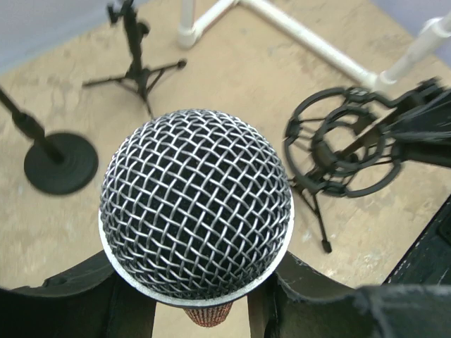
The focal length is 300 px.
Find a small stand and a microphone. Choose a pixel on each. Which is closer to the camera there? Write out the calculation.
Small stand: pixel (138, 74), depth ≈ 48.0 cm
Microphone: pixel (196, 215), depth ≈ 6.6 cm
Compare the depths: 6.6 < 48.0
Answer: microphone
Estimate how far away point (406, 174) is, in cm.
57.8
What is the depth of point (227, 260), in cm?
6.9
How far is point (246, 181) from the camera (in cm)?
7.0
